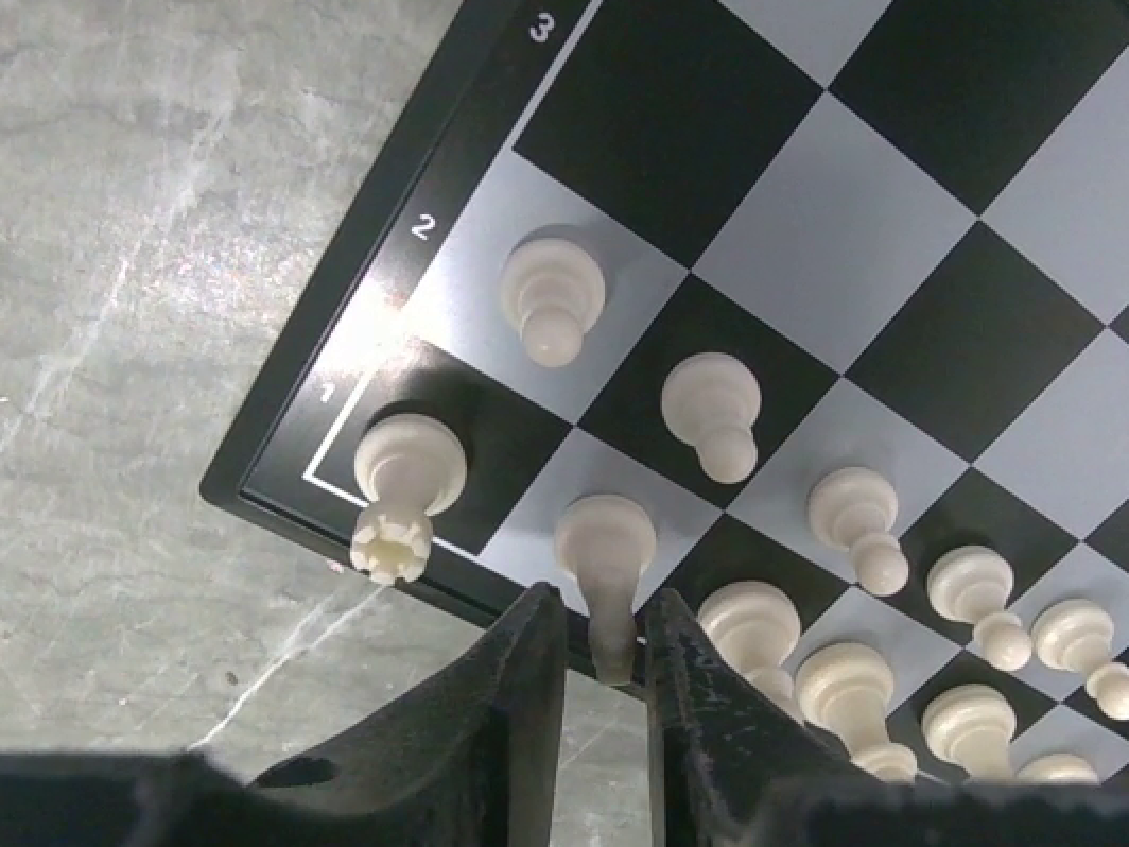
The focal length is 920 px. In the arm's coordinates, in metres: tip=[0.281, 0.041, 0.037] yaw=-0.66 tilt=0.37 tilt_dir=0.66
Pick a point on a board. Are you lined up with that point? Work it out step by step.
Board: pixel (1098, 236)
Spot straight below the gripper: (604, 591)
Gap right in the image ≈ 0.078 m
Gap up in the image ≈ 0.054 m
Image right, in the arm's axes = (cos(yaw), sin(yaw)) = (cos(-0.66), sin(-0.66)) = (0.790, -0.613)
Image up, in the arm's axes = (-sin(yaw), cos(yaw)) = (0.613, 0.790)
Move = gap right * image right + gap up * image up = 0.078 * (0.790, -0.613) + 0.054 * (0.613, 0.790) = (0.095, -0.005) m
Goal = tip + move = (0.281, 0.041) + (0.095, -0.005) = (0.376, 0.036) m
Length of the move = sqrt(0.095^2 + (-0.005)^2) = 0.095 m
Lined up (within 0.02 m)? 0.095 >= 0.02, so no
